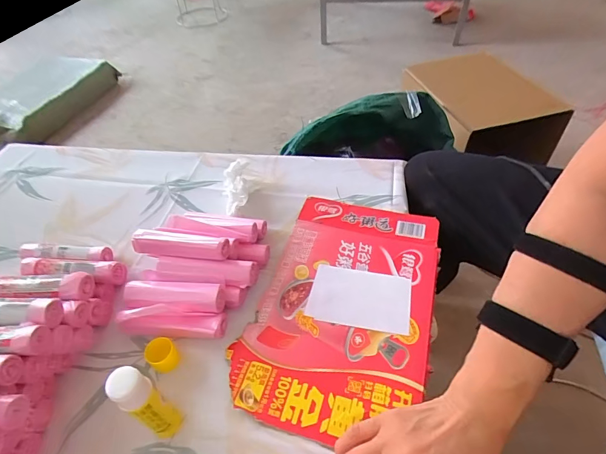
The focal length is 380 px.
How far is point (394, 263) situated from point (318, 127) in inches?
13.56

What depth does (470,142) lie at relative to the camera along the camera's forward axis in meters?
0.853

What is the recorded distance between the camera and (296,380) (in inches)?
15.46

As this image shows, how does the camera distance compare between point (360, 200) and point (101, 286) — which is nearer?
point (101, 286)

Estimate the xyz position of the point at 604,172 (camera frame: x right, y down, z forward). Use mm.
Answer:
(203, -37, 253)

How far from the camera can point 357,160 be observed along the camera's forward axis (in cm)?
62.8

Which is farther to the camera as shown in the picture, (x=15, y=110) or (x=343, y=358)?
(x=15, y=110)

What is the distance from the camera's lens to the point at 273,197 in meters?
0.586

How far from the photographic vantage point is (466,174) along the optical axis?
1.737 feet

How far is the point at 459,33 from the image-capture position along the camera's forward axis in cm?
172.2

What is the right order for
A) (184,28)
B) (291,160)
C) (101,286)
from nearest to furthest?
(101,286)
(291,160)
(184,28)

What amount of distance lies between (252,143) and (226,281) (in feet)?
3.584

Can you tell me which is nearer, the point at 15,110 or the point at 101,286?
the point at 101,286

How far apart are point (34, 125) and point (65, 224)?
1269 millimetres

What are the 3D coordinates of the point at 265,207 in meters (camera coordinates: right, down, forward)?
(-0.058, -0.030, 0.571)

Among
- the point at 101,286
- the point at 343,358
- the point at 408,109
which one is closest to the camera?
the point at 343,358

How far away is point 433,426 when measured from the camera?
289 mm

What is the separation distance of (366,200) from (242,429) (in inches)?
13.79

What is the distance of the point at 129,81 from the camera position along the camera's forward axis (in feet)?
6.043

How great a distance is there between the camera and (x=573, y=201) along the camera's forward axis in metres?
0.268

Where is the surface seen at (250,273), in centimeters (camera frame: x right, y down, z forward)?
(-6.2, 5.6, 44.7)

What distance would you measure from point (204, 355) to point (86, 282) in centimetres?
15.4

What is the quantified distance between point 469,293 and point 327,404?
2.167 feet
